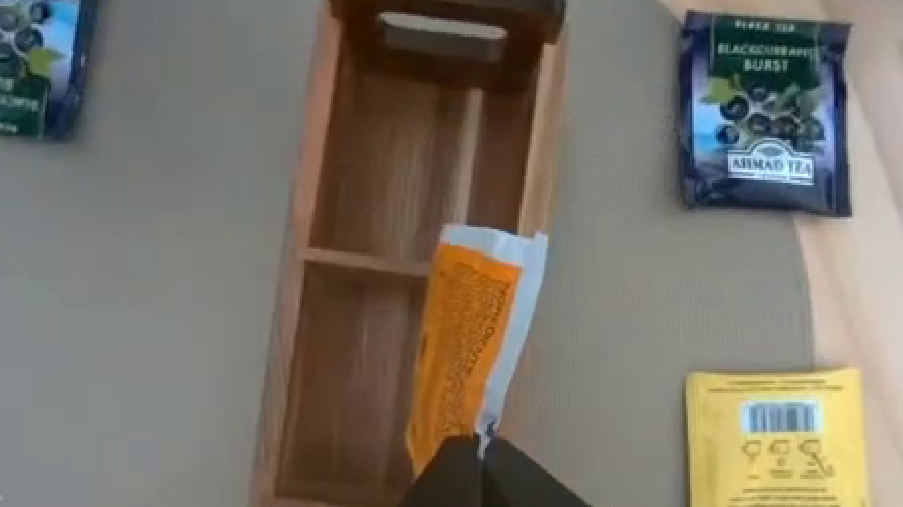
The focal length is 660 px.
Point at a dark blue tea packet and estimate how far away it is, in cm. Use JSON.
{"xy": [763, 65], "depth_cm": 24.7}
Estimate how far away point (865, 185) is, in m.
0.25
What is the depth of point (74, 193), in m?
0.25
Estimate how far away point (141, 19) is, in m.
0.26
